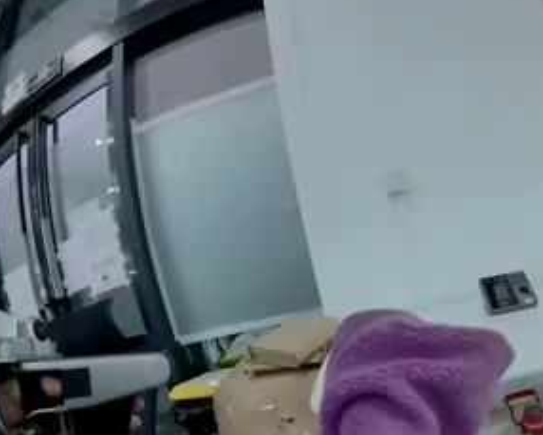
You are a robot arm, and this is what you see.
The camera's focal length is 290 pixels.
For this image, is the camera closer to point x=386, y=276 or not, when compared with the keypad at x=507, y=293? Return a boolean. False
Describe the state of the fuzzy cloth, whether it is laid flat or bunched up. Bunched up
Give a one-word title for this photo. Indoors
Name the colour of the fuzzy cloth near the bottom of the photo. Purple
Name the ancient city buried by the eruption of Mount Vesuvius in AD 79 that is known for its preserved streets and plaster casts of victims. Pompeii
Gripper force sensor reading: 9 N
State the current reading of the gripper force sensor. 9 N
